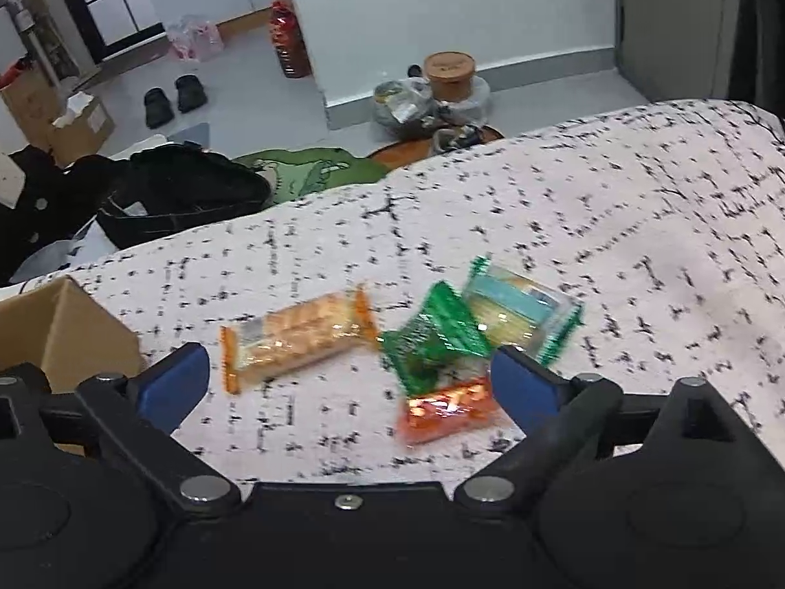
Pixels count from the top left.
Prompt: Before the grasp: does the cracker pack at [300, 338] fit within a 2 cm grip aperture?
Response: No

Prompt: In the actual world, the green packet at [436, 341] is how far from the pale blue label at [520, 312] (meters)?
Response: 0.052 m

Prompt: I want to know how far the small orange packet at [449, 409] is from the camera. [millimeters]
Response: 231 mm

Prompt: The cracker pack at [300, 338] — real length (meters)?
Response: 0.105 m

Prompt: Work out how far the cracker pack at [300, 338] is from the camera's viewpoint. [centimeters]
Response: 28.8 cm

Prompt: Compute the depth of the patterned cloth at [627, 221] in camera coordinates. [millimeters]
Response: 278 mm

